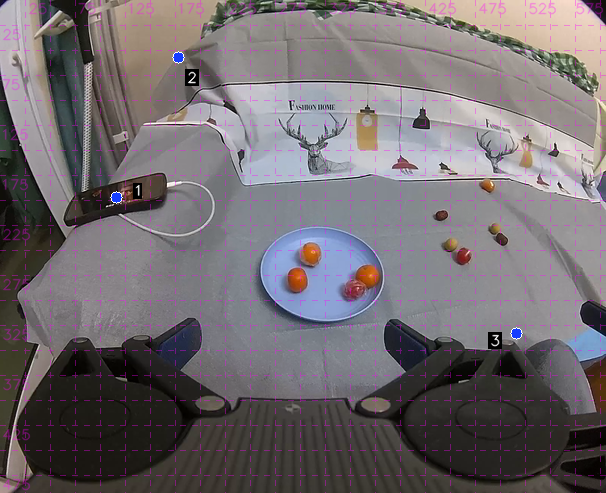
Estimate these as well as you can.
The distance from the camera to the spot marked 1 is 334 mm.
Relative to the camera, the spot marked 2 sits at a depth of 605 mm.
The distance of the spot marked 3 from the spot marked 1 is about 663 mm.
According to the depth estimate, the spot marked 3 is 355 mm from the camera.
